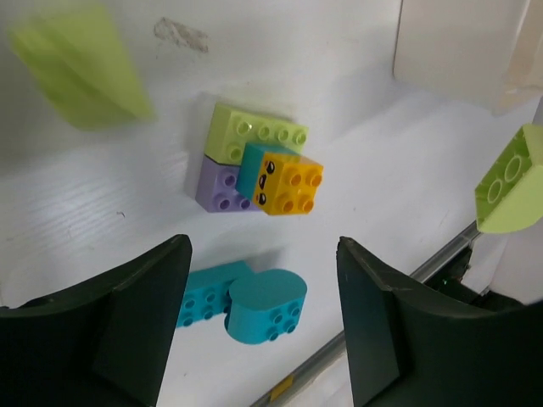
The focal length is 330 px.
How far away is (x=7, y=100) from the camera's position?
0.143 metres

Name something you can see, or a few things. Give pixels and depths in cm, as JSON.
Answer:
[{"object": "blurred pale green brick", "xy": [81, 68], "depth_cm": 15.3}]

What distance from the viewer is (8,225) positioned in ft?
0.533

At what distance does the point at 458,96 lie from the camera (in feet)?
0.784

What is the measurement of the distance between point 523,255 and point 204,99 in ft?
2.684

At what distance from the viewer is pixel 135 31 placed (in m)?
0.160

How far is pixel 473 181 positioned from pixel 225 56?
0.451 meters

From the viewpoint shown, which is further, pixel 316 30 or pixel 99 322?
pixel 316 30

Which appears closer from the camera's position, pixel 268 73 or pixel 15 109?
pixel 15 109

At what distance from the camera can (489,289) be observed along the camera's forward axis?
2.753 feet

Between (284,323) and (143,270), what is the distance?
16.3 cm

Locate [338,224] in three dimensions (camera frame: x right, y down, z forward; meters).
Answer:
(0.067, 0.018, 0.332)

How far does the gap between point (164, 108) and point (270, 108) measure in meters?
0.073

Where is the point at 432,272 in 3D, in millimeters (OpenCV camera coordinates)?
(262, 108, 540)

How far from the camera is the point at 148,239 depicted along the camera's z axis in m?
0.212

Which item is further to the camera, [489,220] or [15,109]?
[489,220]

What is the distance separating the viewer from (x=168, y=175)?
0.202 m

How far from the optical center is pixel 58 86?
0.151 metres
